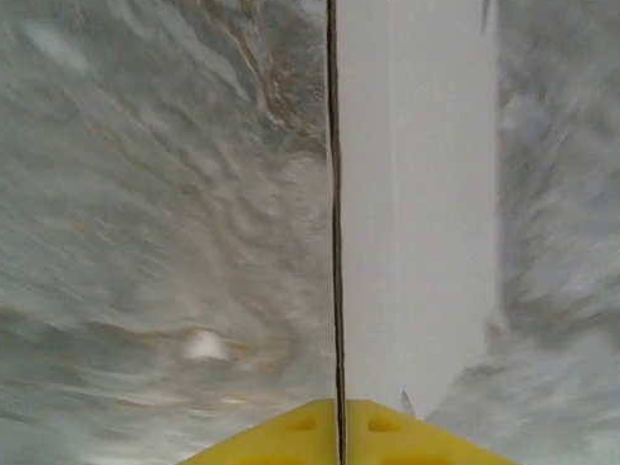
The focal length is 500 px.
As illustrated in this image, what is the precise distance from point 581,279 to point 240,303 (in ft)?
0.958

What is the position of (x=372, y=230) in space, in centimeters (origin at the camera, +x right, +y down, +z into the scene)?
(4.3, -0.1, 33.6)

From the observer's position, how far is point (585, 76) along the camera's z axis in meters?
0.404

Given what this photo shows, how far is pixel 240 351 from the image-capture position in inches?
11.81

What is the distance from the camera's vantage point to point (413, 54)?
34.4 centimetres

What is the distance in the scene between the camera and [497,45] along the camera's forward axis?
1.211 ft

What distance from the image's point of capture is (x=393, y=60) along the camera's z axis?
339 mm

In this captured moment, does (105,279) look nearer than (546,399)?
Yes

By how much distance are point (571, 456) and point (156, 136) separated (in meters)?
0.415

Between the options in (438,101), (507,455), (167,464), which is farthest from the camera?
(507,455)

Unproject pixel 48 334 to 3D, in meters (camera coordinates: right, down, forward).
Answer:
(-0.137, 0.054, 0.262)

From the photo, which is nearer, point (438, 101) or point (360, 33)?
point (360, 33)

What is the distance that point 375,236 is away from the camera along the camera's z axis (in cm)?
33.7

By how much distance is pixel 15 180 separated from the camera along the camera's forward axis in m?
0.256

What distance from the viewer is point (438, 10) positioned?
350 mm

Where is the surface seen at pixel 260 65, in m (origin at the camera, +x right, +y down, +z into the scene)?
(-0.029, -0.101, 0.302)

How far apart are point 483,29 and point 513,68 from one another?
39mm

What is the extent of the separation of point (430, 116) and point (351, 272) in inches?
4.94

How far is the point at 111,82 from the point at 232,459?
0.824ft

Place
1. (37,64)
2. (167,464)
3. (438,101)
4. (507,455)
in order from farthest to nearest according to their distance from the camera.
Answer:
(507,455)
(438,101)
(167,464)
(37,64)

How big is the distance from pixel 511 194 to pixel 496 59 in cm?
10.3

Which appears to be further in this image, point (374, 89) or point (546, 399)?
point (546, 399)

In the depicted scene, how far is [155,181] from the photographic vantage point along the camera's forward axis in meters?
0.281
